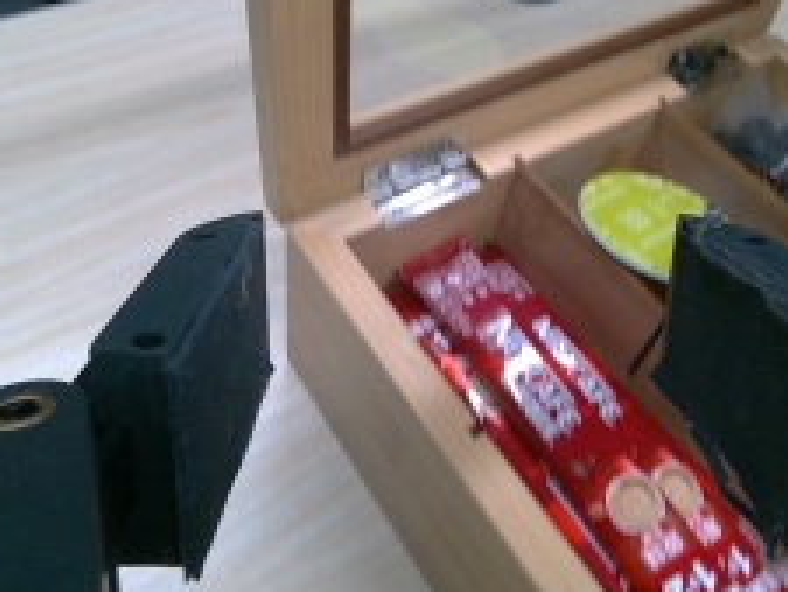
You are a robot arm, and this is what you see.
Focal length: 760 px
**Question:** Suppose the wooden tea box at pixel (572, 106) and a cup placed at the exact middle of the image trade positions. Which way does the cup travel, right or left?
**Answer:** right

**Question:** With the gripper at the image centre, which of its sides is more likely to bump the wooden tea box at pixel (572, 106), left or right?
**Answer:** right

